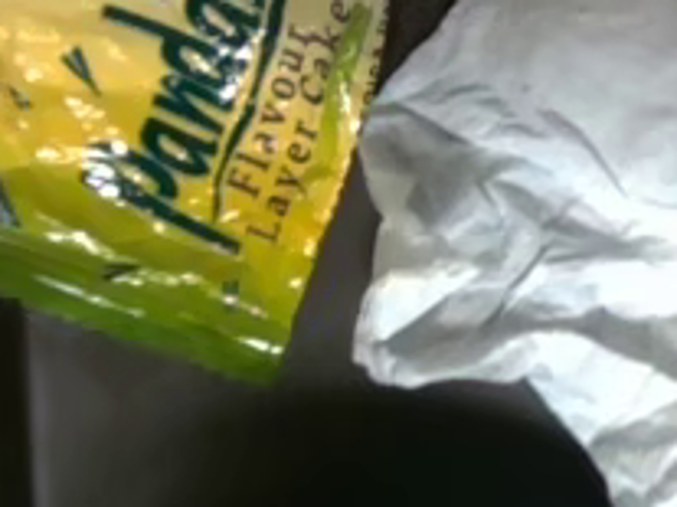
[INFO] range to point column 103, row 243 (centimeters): 16.3
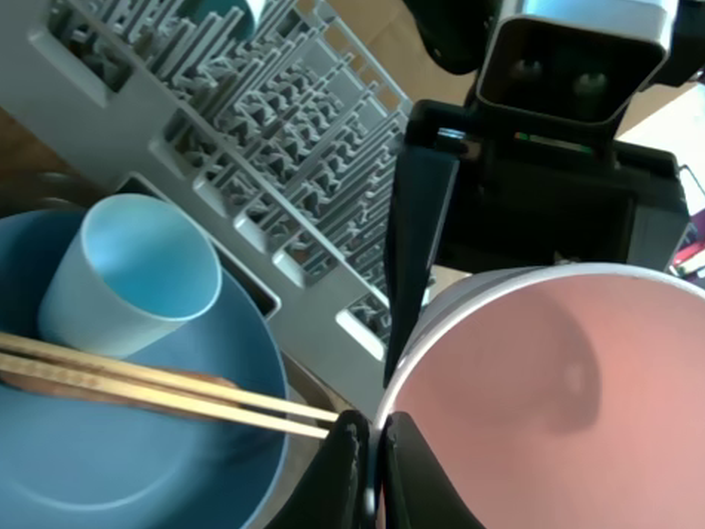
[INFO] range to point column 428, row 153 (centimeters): 16.8
